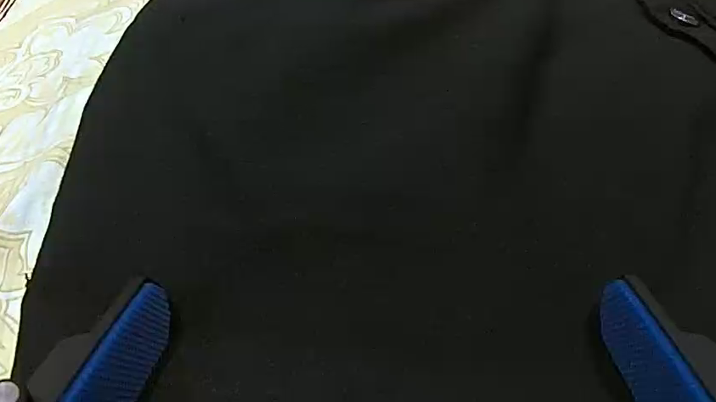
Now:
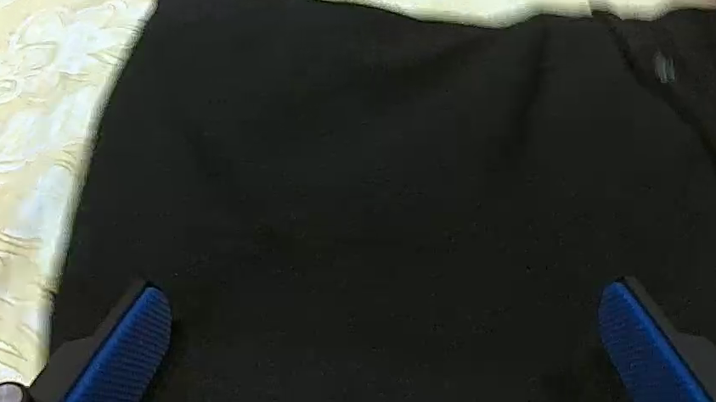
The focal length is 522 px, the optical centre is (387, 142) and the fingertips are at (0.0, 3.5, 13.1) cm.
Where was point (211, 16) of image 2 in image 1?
[205, 7]
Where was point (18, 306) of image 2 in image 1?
[3, 298]
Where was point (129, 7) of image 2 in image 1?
[132, 11]
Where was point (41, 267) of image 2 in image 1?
[28, 259]
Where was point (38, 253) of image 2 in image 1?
[26, 245]
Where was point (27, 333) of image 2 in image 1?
[8, 323]
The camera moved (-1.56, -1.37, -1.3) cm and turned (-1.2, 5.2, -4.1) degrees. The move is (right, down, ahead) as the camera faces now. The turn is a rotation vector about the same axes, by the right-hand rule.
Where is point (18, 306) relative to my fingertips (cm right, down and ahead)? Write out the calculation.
Match in image 1: (3, 298)
Lens distortion: too large to triangulate
Depth by eye ~ 11.7 cm
Right of the camera ~ -10.6 cm
Down from the camera ~ 4.7 cm
Offset = (right, down, depth) - fingertips = (-10.6, 4.7, 11.7) - (0.0, 3.5, 13.1) = (-10.6, 1.2, -1.4) cm
Between the fingers? no
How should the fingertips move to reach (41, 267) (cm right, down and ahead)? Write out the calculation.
Match in image 1: (28, 259)
Lens distortion: too large to triangulate
Depth by eye ~ 12.9 cm
Right of the camera ~ -10.5 cm
Down from the camera ~ 3.8 cm
Offset = (right, down, depth) - fingertips = (-10.5, 3.8, 12.9) - (0.0, 3.5, 13.1) = (-10.5, 0.3, -0.2) cm
Between the fingers? no
